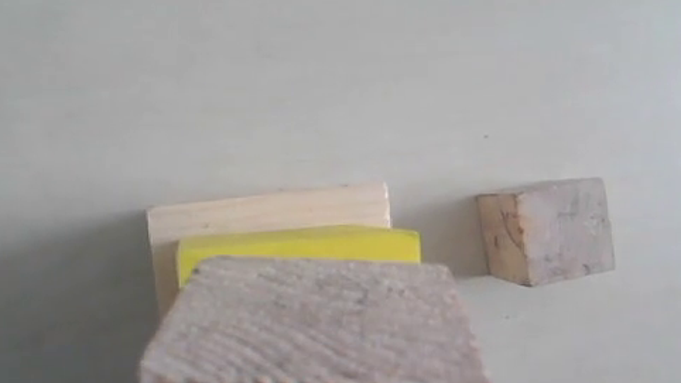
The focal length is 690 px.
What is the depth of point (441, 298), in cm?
10.6
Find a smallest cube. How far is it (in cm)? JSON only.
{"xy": [547, 231], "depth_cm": 28.4}
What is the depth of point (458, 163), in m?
0.317
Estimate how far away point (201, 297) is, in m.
0.104
